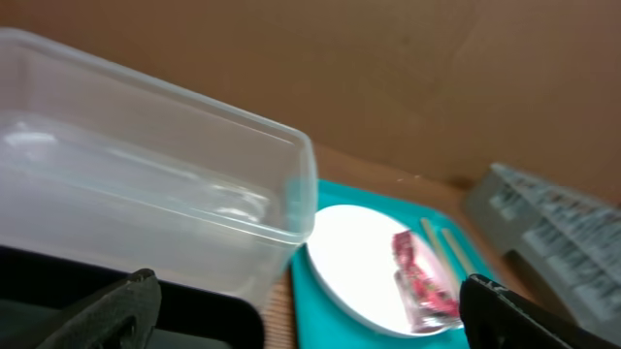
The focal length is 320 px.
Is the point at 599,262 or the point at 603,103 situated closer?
the point at 599,262

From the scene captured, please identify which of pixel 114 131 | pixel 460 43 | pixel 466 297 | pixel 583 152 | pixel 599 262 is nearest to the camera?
pixel 466 297

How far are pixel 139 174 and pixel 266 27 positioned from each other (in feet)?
1.049

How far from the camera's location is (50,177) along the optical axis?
17.9 cm

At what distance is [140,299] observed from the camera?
0.085 m

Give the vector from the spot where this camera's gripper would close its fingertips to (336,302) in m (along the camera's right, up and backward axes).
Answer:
(0.025, -0.089, -0.209)

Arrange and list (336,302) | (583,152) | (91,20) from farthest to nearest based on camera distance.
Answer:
(583,152) > (91,20) > (336,302)

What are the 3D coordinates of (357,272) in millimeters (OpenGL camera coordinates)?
(52, -110, -355)

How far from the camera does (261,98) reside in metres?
0.581

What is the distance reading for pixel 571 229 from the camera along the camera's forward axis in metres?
0.644

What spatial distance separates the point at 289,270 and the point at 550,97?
25.40 inches

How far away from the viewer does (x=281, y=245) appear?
0.212m

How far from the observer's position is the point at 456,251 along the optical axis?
1.564 ft

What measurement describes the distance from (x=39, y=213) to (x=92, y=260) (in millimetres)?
45

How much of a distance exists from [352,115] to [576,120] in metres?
0.490

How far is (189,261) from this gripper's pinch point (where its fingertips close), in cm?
15.2

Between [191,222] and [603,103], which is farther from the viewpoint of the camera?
[603,103]

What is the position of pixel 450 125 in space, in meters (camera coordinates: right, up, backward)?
(0.284, 0.103, -0.643)

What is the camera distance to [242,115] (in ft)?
1.136

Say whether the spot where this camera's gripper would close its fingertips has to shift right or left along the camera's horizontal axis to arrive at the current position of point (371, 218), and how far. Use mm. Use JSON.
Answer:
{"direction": "right", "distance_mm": 81}

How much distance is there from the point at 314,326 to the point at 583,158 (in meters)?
0.783

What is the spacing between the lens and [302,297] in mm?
301

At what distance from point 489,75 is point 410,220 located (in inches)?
12.97

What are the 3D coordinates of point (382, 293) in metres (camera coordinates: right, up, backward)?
(0.078, -0.129, -0.345)

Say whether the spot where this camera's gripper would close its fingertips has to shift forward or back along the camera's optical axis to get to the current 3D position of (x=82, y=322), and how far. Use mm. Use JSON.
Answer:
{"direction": "back", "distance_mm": 31}

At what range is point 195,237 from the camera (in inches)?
8.13

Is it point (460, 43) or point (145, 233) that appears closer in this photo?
point (145, 233)
